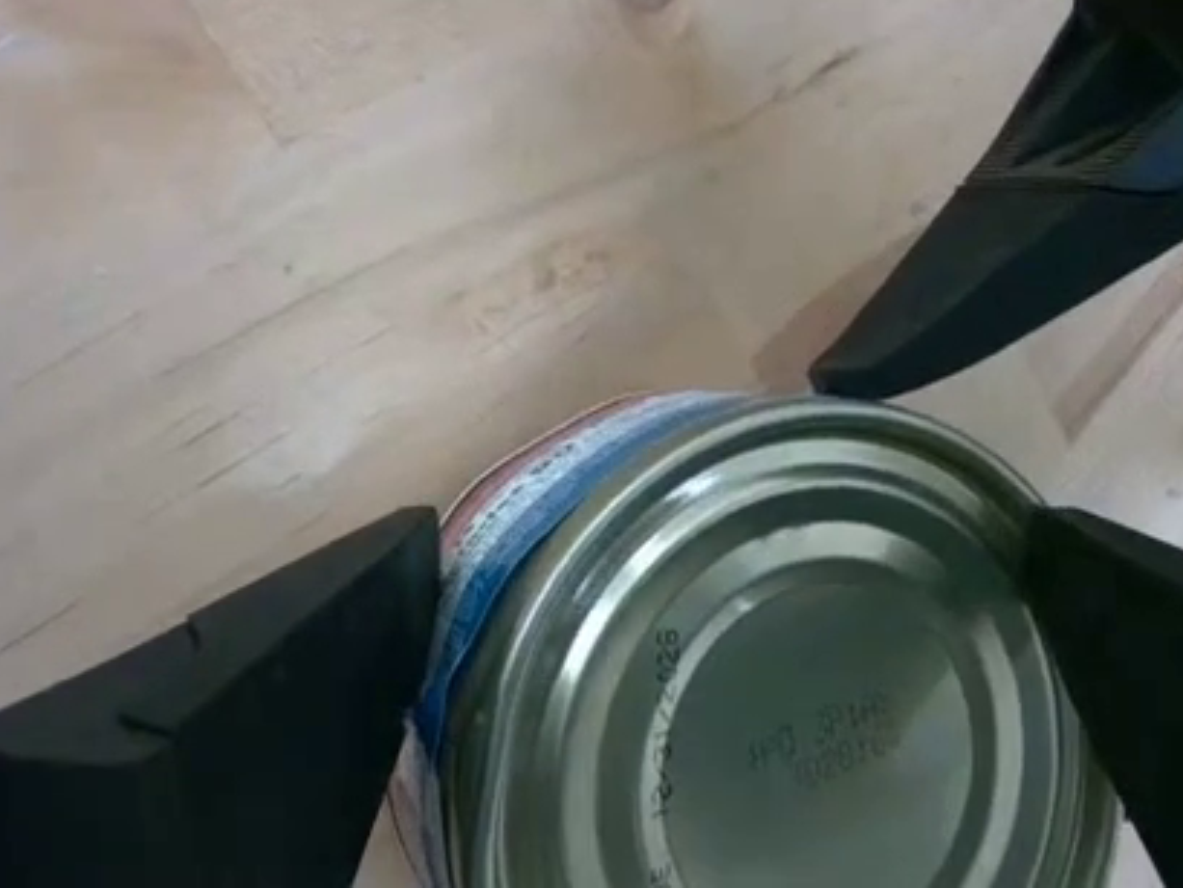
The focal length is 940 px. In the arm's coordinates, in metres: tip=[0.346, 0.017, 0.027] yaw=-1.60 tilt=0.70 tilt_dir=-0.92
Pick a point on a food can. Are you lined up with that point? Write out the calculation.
Food can: pixel (747, 701)
Spot straight below the gripper: (748, 539)
Error right in the picture ≈ -0.007 m
Error up in the picture ≈ -0.016 m
Picture right, in the arm's axes = (cos(yaw), sin(yaw)) = (cos(-1.60), sin(-1.60)) = (-0.029, -1.000)
Picture up, in the arm's axes = (-sin(yaw), cos(yaw)) = (1.000, -0.029)
Move = error right × picture right + error up × picture up = -0.007 × (-0.029, -1.000) + (-0.016) × (1.000, -0.029) = (-0.016, 0.007) m
Target = tip + move = (0.346, 0.017) + (-0.016, 0.007) = (0.330, 0.024) m
Length of the move = √((-0.016)² + 0.007²) = 0.017 m
Lined up (within 0.02 m)? 0.017 < 0.02, so yes
